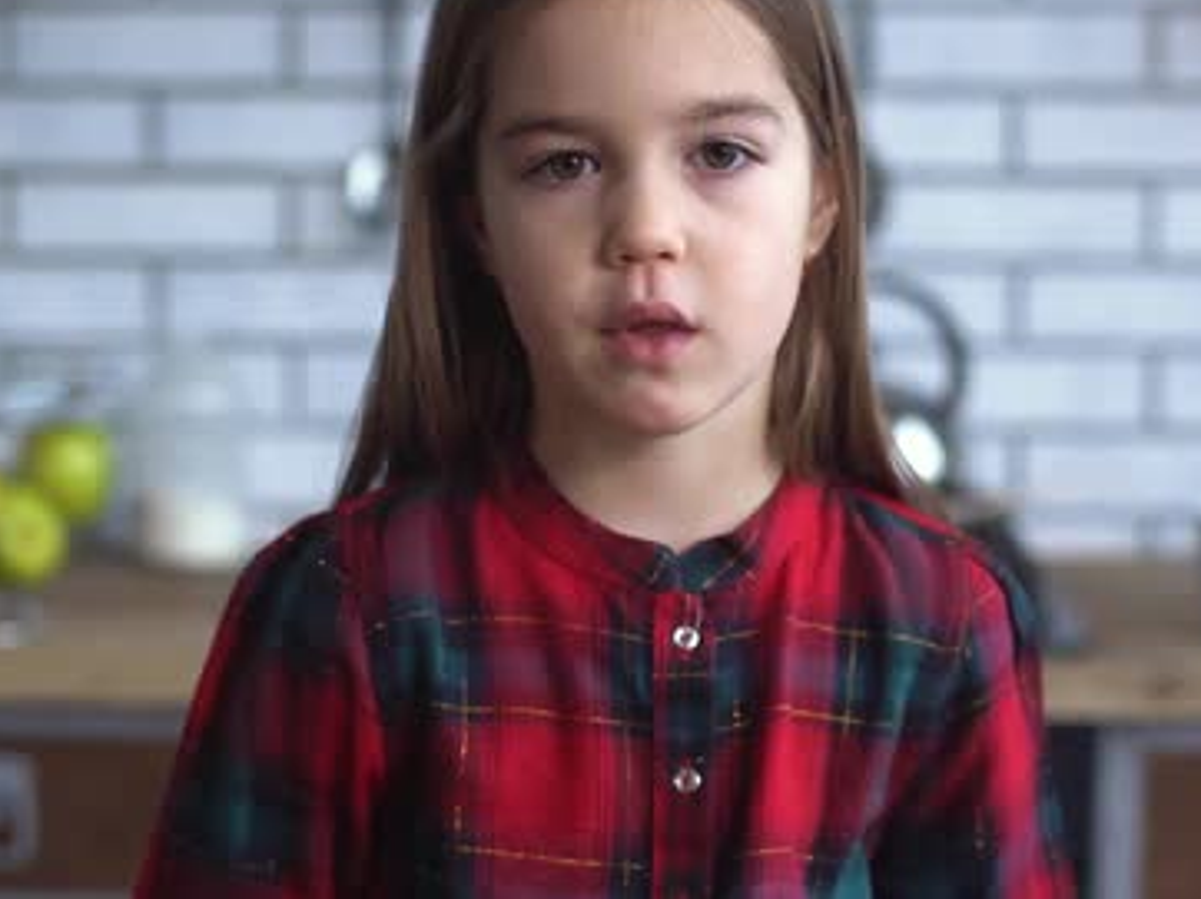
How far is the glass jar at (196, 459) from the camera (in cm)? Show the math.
Edge pixels: (193, 347), (193, 571)
Physical span ≈ 23.8 cm
Span in pixels = 571 - 347 = 224 px
Focal length ≈ 2010 px
Distance = focal length × physical span / span in pixels = 2010 × 23.8 / 224 = 213.6 cm
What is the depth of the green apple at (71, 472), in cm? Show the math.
Edge pixels: (74, 419), (74, 524)
Physical span ≈ 10.2 cm
Span in pixels = 524 - 419 = 105 px
Distance = focal length × physical span / span in pixels = 2010 × 10.2 / 105 = 195.3 cm
